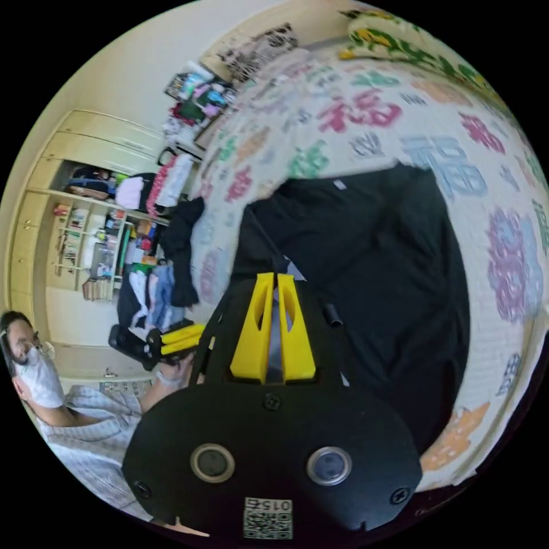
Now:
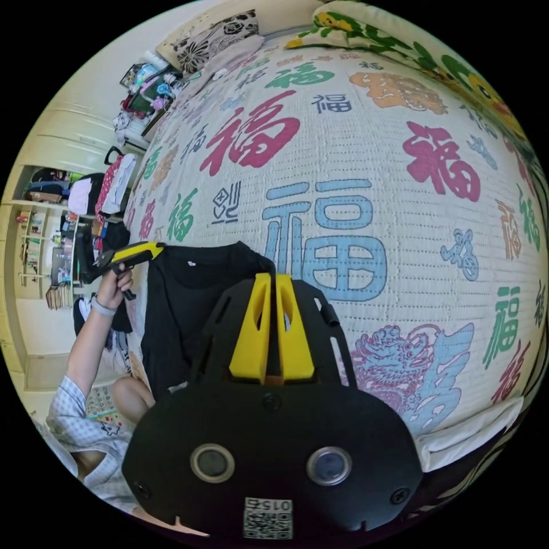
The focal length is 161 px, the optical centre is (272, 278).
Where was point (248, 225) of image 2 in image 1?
[393, 154]
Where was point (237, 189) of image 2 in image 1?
[371, 136]
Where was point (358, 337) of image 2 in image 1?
[488, 217]
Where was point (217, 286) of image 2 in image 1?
[377, 195]
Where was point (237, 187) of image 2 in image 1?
[370, 135]
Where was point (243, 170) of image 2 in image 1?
[370, 126]
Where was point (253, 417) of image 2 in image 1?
on the gripper
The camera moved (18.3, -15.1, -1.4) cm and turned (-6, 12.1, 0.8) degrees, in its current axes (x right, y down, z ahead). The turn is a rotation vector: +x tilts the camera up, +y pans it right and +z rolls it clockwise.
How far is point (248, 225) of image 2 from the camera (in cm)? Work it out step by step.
Same point in image 1: (393, 154)
Lens distortion: too large to triangulate
Estimated depth ≈ 19.4 cm
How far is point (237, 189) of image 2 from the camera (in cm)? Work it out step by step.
Same point in image 1: (371, 136)
Lens distortion: too large to triangulate
Estimated depth ≈ 20.6 cm
